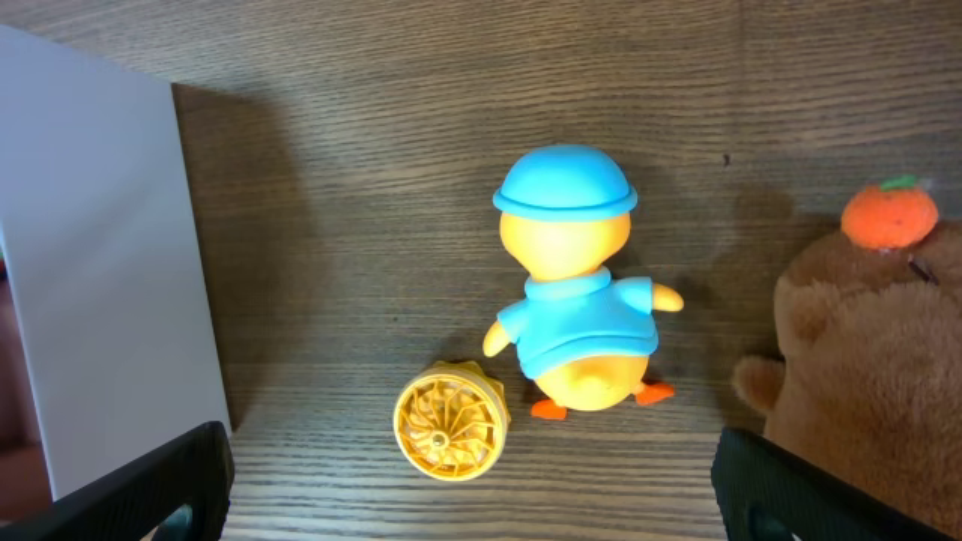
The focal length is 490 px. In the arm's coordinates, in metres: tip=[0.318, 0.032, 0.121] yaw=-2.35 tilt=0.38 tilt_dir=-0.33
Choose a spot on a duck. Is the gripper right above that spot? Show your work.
Duck: pixel (579, 325)
Spot straight below the gripper: (519, 335)
Offset right in the image ≈ 0.022 m
Offset up in the image ≈ 0.006 m
Image right, in the arm's axes = (cos(yaw), sin(yaw)) = (cos(-2.35), sin(-2.35)) = (-0.703, -0.711)
Image up, in the arm's axes = (-sin(yaw), cos(yaw)) = (0.711, -0.703)
Move = offset right * image right + offset up * image up = 0.022 * (-0.703, -0.711) + 0.006 * (0.711, -0.703) = (-0.011, -0.020) m
Target = tip + move = (0.318, 0.032) + (-0.011, -0.020) = (0.307, 0.012) m
Distance to move = sqrt((-0.011)^2 + (-0.020)^2) = 0.023 m
Lined up (within 0.02 m)? 0.023 >= 0.02, so no
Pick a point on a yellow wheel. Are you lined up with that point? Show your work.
Yellow wheel: pixel (453, 418)
Spot straight below the gripper: (519, 335)
Offset right in the image ≈ -0.030 m
Offset up in the image ≈ -0.041 m
Image right, in the arm's axes = (cos(yaw), sin(yaw)) = (cos(-2.35), sin(-2.35)) = (-0.703, -0.711)
Image up, in the arm's axes = (-sin(yaw), cos(yaw)) = (0.711, -0.703)
Move = offset right * image right + offset up * image up = -0.030 * (-0.703, -0.711) + (-0.041) * (0.711, -0.703) = (-0.008, 0.050) m
Target = tip + move = (0.318, 0.032) + (-0.008, 0.050) = (0.310, 0.082) m
Distance to move = sqrt((-0.008)^2 + 0.050^2) = 0.051 m
Lined up (within 0.02 m)? 0.051 >= 0.02, so no
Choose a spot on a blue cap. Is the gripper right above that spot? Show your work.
Blue cap: pixel (565, 185)
Spot straight below the gripper: (519, 335)
Offset right in the image ≈ 0.017 m
Offset up in the image ≈ 0.057 m
Image right, in the arm's axes = (cos(yaw), sin(yaw)) = (cos(-2.35), sin(-2.35)) = (-0.703, -0.711)
Image up, in the arm's axes = (-sin(yaw), cos(yaw)) = (0.711, -0.703)
Move = offset right * image right + offset up * image up = 0.017 * (-0.703, -0.711) + 0.057 * (0.711, -0.703) = (0.029, -0.052) m
Target = tip + move = (0.318, 0.032) + (0.029, -0.052) = (0.347, -0.020) m
Distance to move = sqrt(0.029^2 + (-0.052)^2) = 0.060 m
Lined up (within 0.02 m)? 0.060 >= 0.02, so no
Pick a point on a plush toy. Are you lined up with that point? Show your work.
Plush toy: pixel (857, 400)
Spot straight below the gripper: (519, 335)
Offset right in the image ≈ 0.104 m
Offset up in the image ≈ -0.008 m
Image right, in the arm's axes = (cos(yaw), sin(yaw)) = (cos(-2.35), sin(-2.35)) = (-0.703, -0.711)
Image up, in the arm's axes = (-sin(yaw), cos(yaw)) = (0.711, -0.703)
Move = offset right * image right + offset up * image up = 0.104 * (-0.703, -0.711) + (-0.008) * (0.711, -0.703) = (-0.079, -0.068) m
Target = tip + move = (0.318, 0.032) + (-0.079, -0.068) = (0.239, -0.036) m
Distance to move = sqrt((-0.079)^2 + (-0.068)^2) = 0.104 m
Lined up (within 0.02 m)? 0.104 >= 0.02, so no
